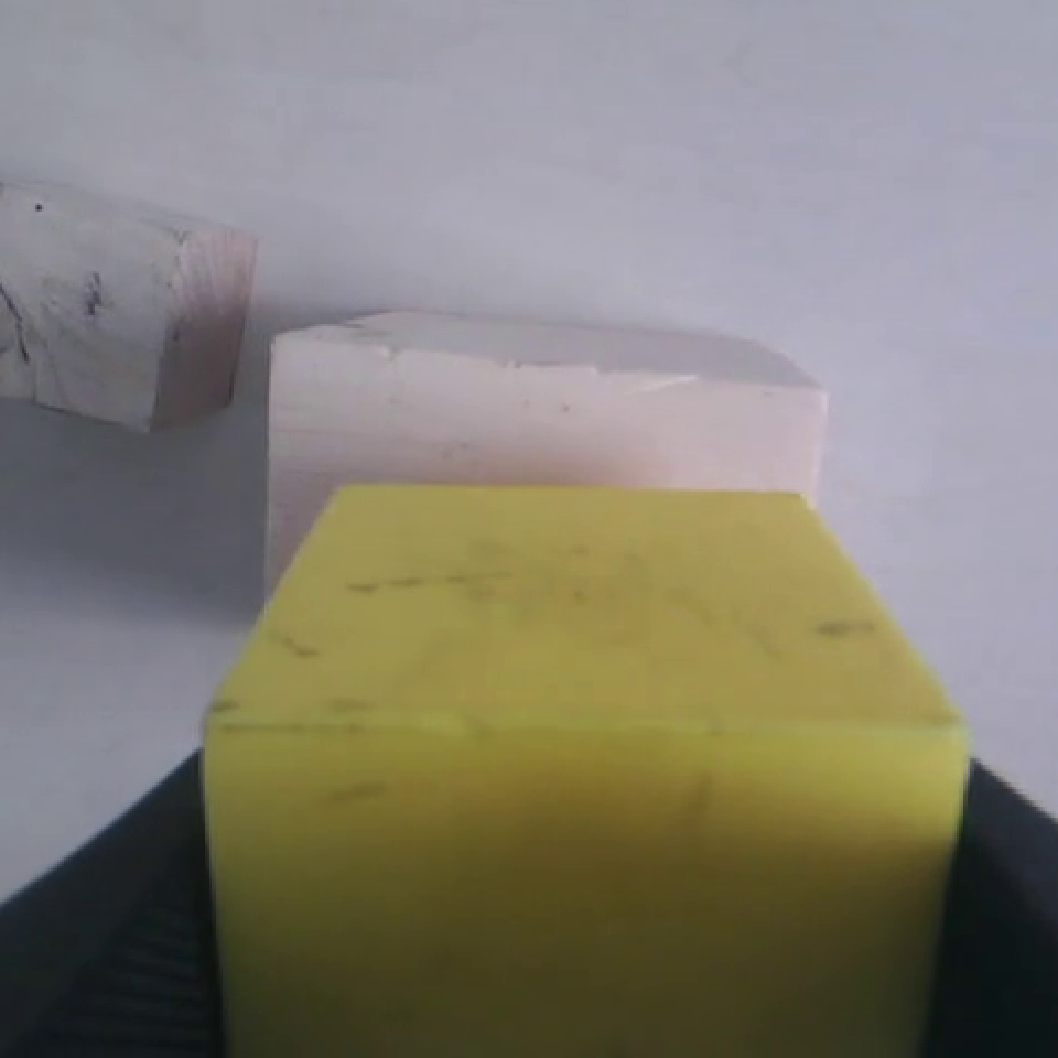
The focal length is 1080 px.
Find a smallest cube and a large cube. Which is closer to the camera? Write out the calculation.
Smallest cube: at (104, 307), depth ≈ 20.4 cm
Large cube: at (585, 772), depth ≈ 8.1 cm
Compare the depths: 8.1 < 20.4
Closer: large cube
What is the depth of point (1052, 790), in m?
0.243
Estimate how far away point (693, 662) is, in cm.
8.9
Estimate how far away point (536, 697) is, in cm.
8.2
